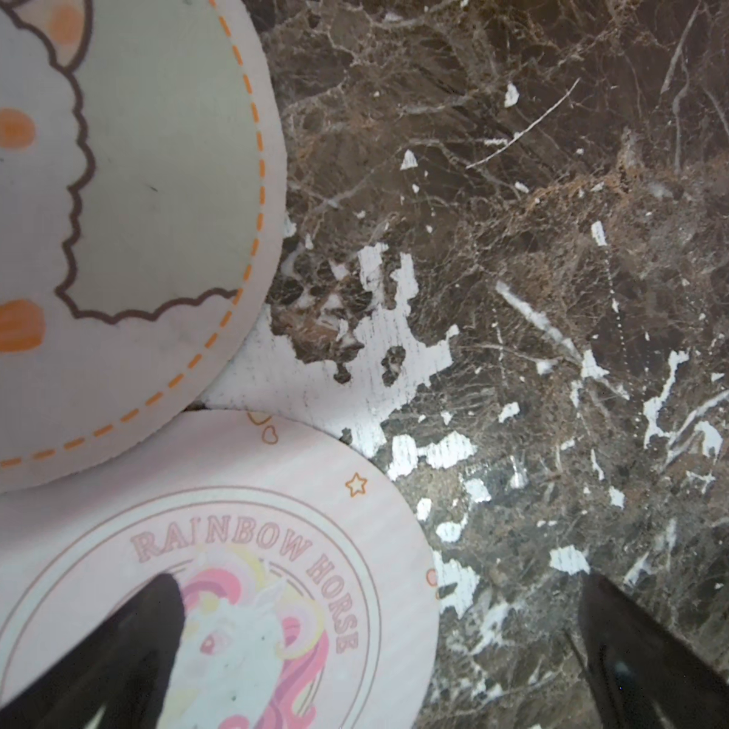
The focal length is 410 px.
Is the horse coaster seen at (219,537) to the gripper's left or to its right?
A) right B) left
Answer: B)
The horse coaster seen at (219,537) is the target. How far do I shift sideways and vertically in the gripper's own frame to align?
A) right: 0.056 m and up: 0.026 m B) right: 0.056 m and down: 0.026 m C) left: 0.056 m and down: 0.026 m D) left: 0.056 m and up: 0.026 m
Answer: C)
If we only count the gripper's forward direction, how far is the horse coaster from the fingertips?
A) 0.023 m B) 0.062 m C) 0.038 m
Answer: C)
